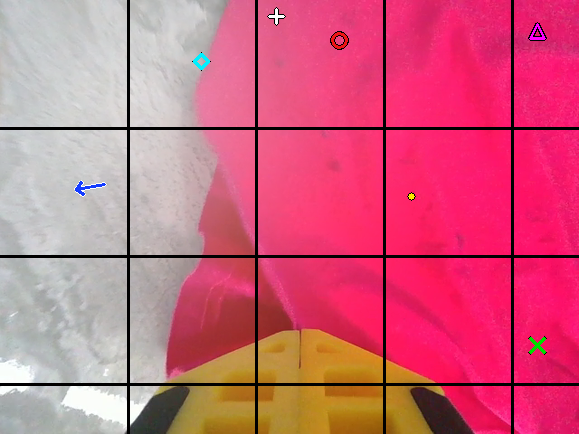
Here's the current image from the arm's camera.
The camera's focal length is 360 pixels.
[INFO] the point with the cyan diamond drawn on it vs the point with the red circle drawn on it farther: The point with the red circle drawn on it
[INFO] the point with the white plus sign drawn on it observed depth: 17.5 centimeters
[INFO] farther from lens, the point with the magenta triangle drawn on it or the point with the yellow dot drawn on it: The point with the magenta triangle drawn on it
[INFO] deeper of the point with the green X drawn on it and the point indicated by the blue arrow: The point with the green X drawn on it
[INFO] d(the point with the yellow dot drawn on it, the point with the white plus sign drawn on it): 12.3 centimeters
